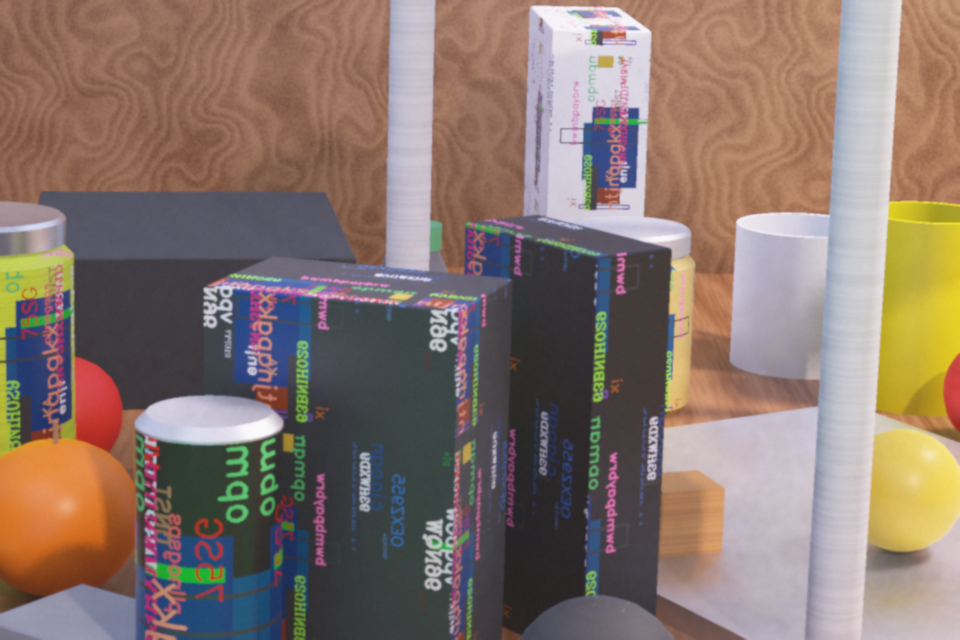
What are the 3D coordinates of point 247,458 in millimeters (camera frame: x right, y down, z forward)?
(-82, 49, 842)

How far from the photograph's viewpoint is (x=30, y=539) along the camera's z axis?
3.375 feet

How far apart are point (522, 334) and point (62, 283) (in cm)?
25.7

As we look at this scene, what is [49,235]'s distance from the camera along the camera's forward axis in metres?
1.132

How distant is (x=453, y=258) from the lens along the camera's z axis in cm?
180.4

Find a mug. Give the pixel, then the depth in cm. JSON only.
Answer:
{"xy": [779, 294], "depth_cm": 148.4}

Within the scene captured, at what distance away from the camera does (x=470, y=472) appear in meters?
0.896

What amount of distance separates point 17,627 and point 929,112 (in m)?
1.049

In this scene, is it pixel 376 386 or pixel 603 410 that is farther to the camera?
pixel 603 410

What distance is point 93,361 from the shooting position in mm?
1368

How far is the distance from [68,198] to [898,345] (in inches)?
21.09

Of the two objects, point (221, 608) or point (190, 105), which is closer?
point (221, 608)

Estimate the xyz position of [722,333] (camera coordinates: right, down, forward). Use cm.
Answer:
(16.3, 0.9, 161.1)

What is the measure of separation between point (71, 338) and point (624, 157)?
0.452 m

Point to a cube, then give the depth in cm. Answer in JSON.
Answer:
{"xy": [690, 514], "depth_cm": 110.3}

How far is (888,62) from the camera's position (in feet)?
2.925

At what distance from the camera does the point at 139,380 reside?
137.4cm

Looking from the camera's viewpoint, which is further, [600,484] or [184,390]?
[184,390]

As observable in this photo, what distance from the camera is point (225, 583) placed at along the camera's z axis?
0.848 metres
